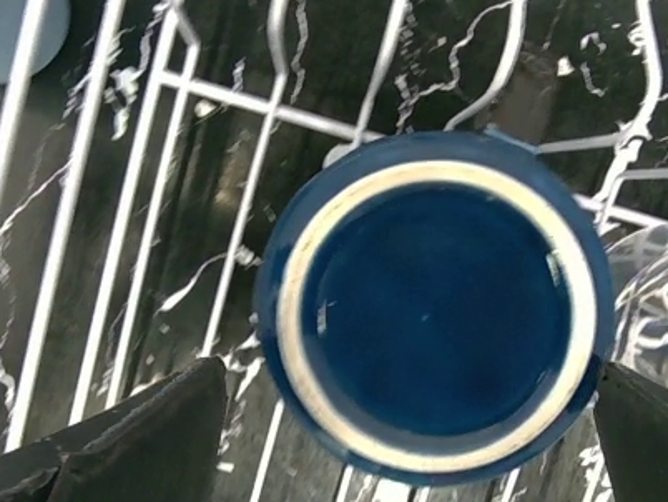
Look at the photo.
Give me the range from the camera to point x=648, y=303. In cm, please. 15.6 cm
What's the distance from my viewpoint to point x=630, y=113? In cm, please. 23.7 cm
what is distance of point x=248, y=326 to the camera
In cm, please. 26.1 cm
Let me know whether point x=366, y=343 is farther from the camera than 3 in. Yes
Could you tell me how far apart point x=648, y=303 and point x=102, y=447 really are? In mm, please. 129 mm
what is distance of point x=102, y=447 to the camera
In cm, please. 9.8 cm
